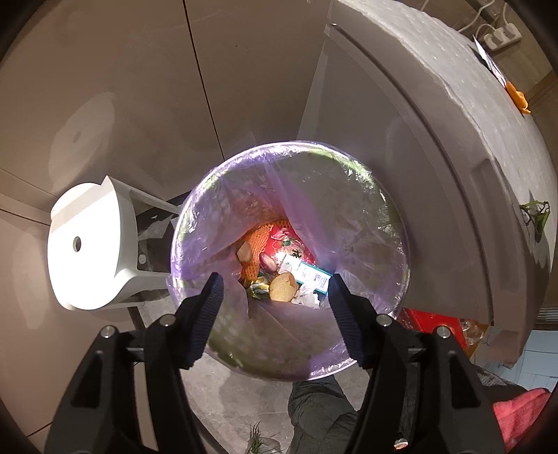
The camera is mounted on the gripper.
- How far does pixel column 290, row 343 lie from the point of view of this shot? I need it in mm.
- 237 millimeters
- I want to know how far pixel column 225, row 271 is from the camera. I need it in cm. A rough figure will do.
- 29 centimeters
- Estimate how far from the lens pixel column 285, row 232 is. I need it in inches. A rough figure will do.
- 17 inches
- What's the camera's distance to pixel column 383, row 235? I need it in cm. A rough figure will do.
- 23 centimeters
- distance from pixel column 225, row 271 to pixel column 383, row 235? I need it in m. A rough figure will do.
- 0.21 meters
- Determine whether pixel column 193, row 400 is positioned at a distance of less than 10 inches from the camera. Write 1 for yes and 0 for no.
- 0
